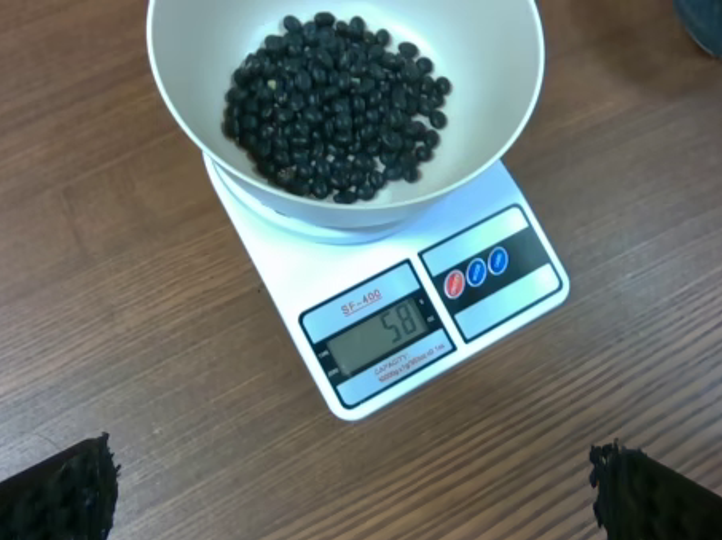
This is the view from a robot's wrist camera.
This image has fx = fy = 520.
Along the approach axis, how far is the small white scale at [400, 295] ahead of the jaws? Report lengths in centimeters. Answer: 17.5 centimeters
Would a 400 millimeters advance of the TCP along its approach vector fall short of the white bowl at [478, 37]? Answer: No
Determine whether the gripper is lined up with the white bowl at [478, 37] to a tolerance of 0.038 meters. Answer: No
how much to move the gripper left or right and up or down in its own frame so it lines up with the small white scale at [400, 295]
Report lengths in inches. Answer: Right by 0.7 inches, then down by 2.1 inches
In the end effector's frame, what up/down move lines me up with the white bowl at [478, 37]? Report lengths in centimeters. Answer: Up by 7.2 centimeters
